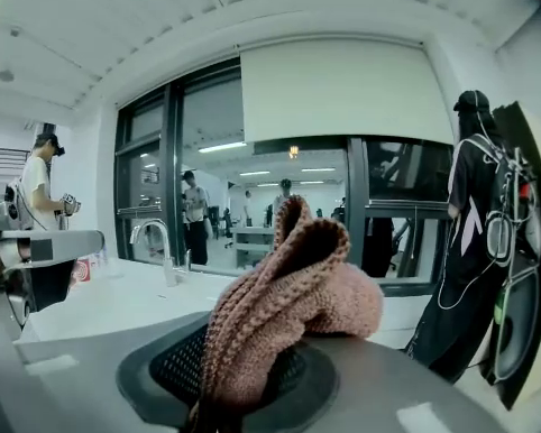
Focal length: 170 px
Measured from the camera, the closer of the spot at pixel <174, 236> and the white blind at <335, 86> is the white blind at <335, 86>.
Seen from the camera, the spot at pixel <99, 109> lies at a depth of 1.29 m.
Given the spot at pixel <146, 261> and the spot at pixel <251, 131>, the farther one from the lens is the spot at pixel <146, 261>.
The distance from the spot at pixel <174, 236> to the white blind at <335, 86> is 1.94 m.
